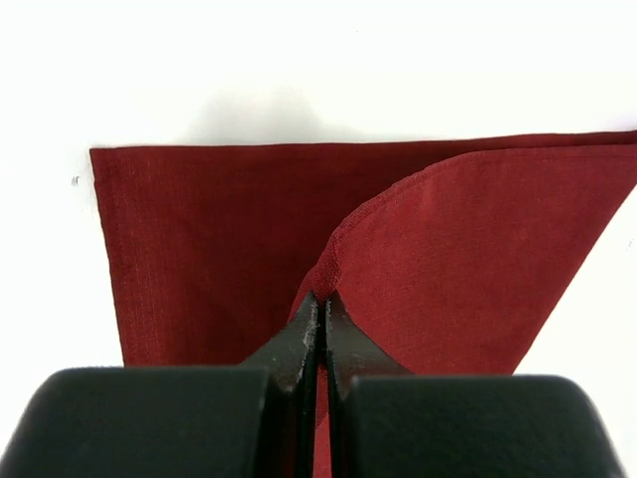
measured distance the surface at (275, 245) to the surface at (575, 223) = 27.3 centimetres
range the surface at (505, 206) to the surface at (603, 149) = 13.1 centimetres
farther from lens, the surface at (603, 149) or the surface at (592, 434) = The surface at (603, 149)
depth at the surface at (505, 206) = 31.2 centimetres
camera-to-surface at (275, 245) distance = 25.8 centimetres
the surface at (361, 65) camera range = 26.8 centimetres
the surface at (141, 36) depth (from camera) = 21.7 centimetres
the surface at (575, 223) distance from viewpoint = 34.7 centimetres
